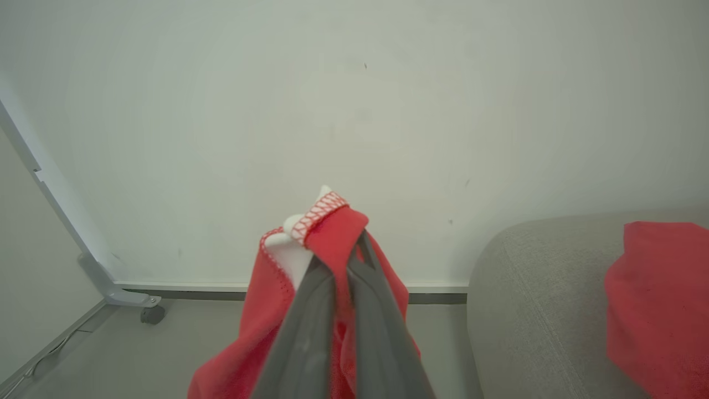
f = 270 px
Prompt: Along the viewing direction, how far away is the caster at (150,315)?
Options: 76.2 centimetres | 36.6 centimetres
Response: 76.2 centimetres

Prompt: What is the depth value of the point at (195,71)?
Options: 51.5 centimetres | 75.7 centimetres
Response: 51.5 centimetres

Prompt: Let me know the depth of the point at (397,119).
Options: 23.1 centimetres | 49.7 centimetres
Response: 49.7 centimetres

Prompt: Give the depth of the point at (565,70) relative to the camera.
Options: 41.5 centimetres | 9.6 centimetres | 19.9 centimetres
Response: 41.5 centimetres

